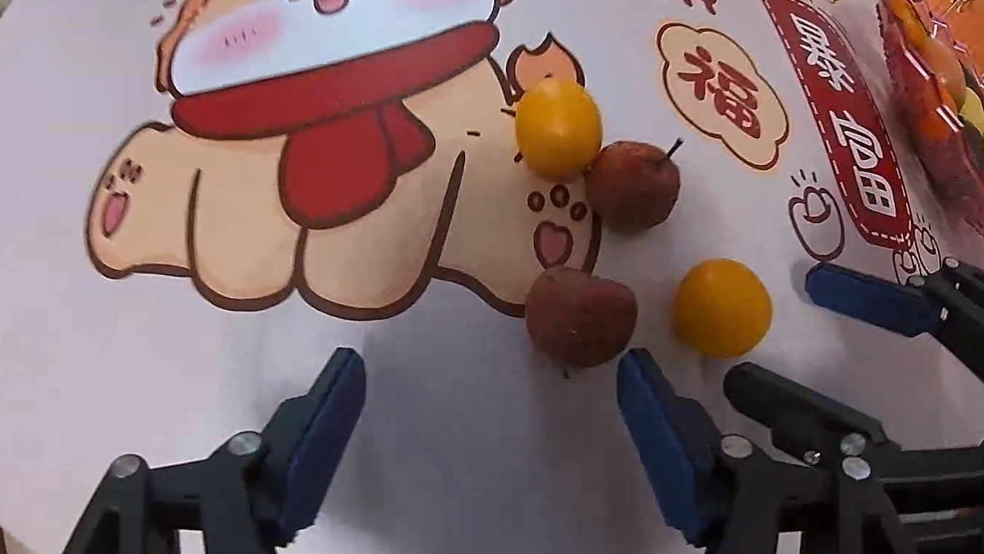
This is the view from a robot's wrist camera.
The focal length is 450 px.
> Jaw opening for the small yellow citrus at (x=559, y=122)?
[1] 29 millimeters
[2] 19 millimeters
[1] 29 millimeters
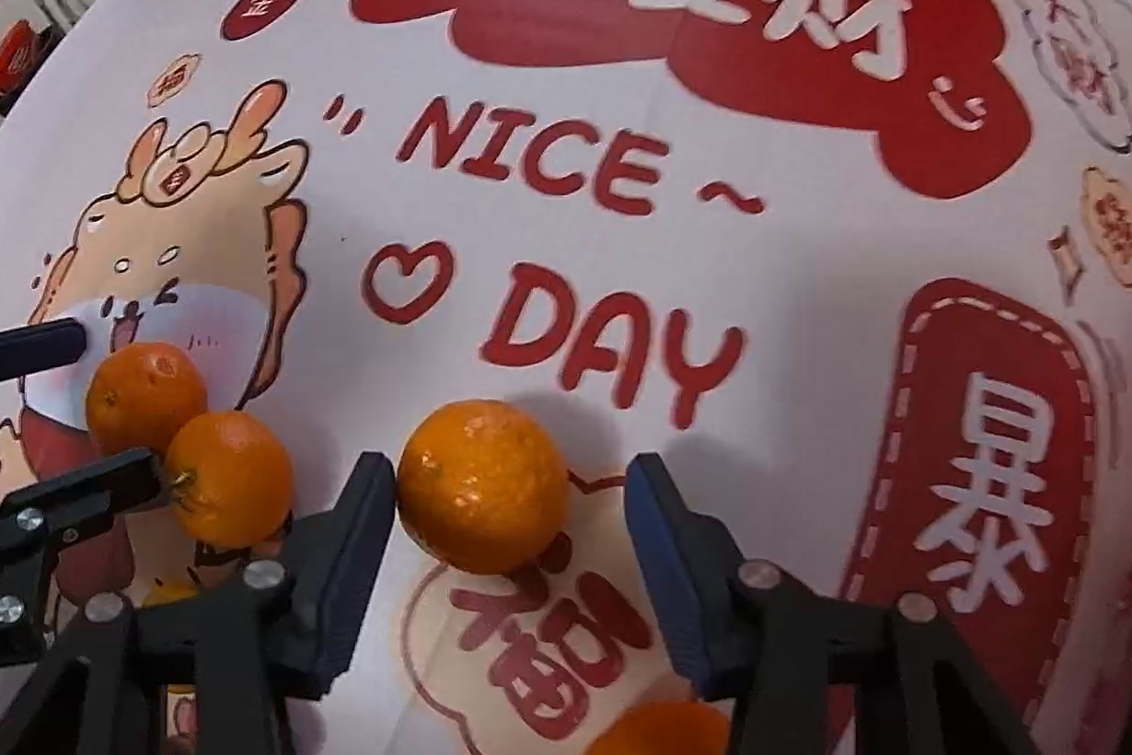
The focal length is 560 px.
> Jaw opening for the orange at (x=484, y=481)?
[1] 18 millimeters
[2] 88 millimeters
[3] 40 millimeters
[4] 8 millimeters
[3] 40 millimeters
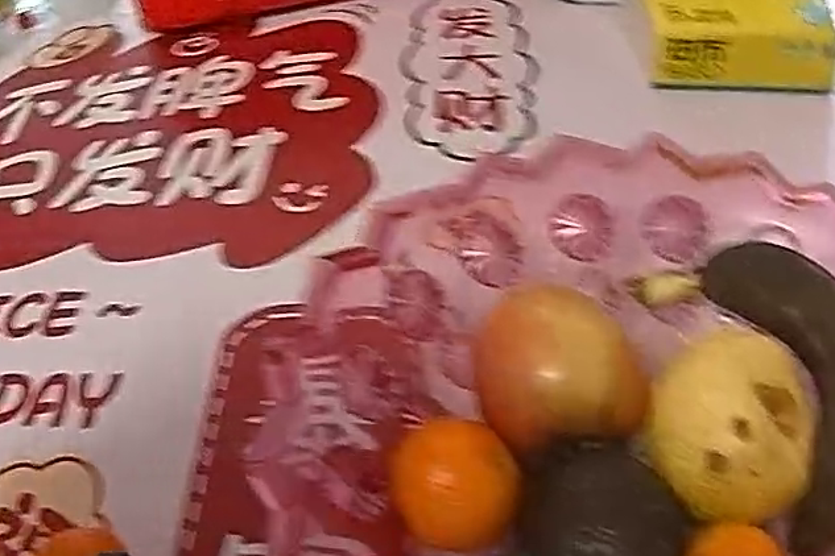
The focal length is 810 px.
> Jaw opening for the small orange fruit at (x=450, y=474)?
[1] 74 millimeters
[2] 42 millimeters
[2] 42 millimeters
